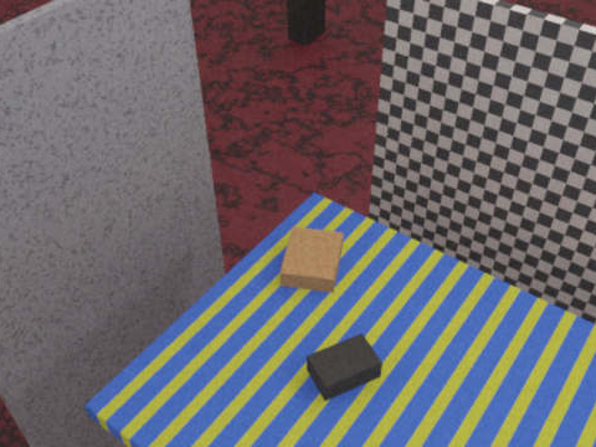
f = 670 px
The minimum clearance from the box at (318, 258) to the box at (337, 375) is 10.5cm.
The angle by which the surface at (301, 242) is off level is 0 deg.
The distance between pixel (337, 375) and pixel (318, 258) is 21.1cm.
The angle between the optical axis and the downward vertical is 46 deg.
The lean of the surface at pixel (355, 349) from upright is 90 deg.
